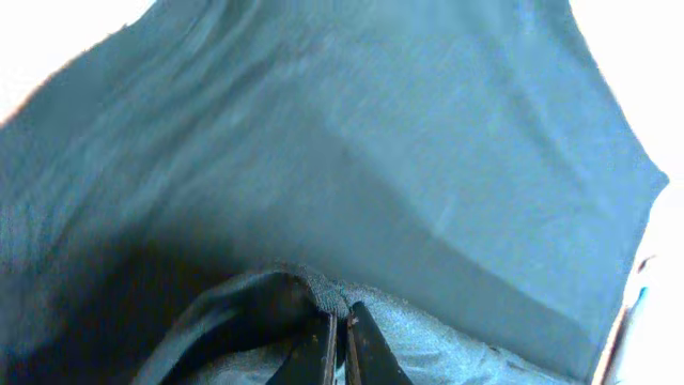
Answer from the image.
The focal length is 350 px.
(1) please estimate depth for the surface at (592, 103)
Roughly is fine.
Solution: 37 cm.
(2) Which is further off, the surface at (424, 173) or the surface at (529, 309)?
Solution: The surface at (529, 309).
(3) How far into the scene is the surface at (435, 150), counting from the camera? Roughly is fine.
Solution: 25 cm.
(4) Could you estimate how far the surface at (360, 113) is from the camera? Roughly is fine.
Solution: 22 cm.
(5) With the surface at (308, 340) as zero, what's the depth of the surface at (333, 25)? Roughly is fine.
Solution: 13 cm.
